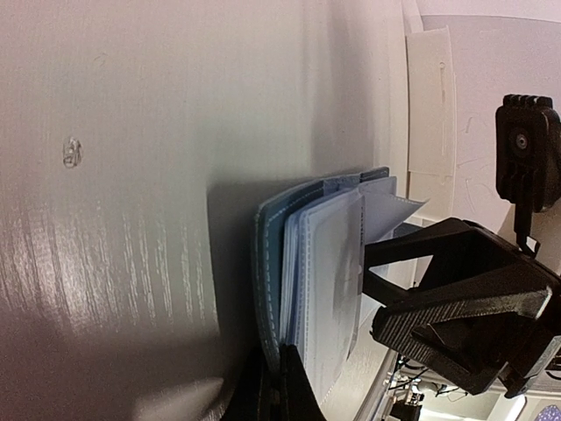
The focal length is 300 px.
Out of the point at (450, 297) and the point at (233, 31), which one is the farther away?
The point at (450, 297)

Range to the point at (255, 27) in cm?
7.8 cm

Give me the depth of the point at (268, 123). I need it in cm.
9.0 cm

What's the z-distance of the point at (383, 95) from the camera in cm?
21.8 cm

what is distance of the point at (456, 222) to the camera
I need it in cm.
15.5 cm

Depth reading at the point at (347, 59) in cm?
14.3 cm

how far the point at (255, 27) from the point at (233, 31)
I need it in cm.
1.1 cm

